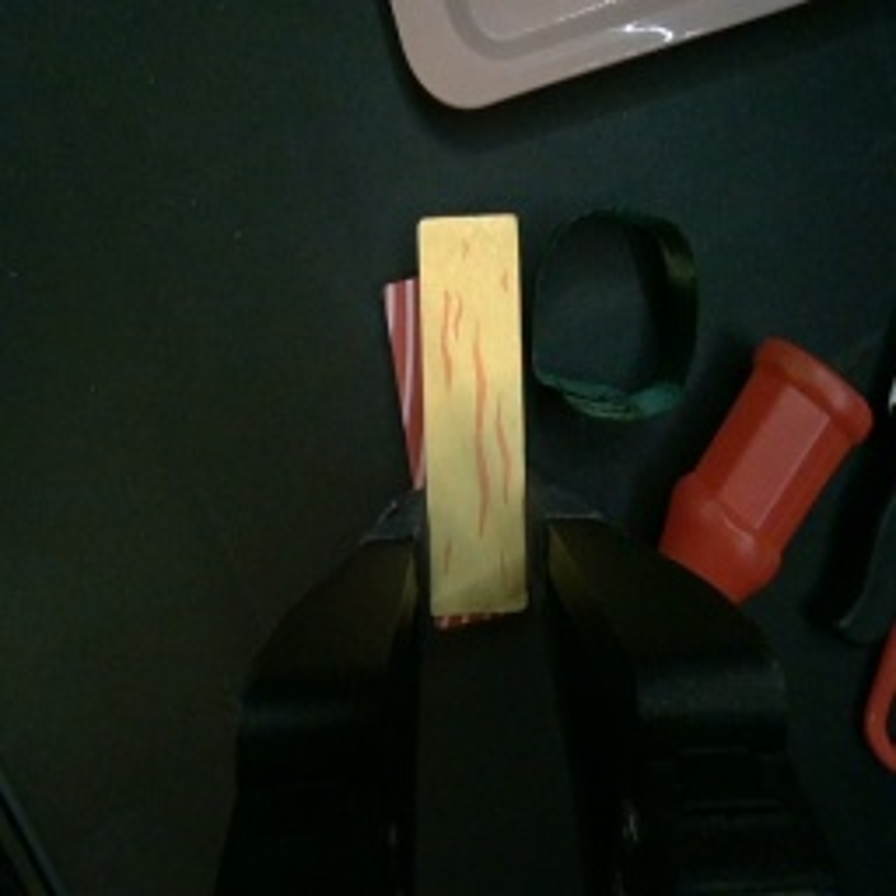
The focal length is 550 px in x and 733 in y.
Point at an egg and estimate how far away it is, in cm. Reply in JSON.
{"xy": [467, 407], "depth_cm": 12.9}
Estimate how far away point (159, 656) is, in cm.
17.0
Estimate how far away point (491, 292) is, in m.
0.127
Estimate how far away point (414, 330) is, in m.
0.148
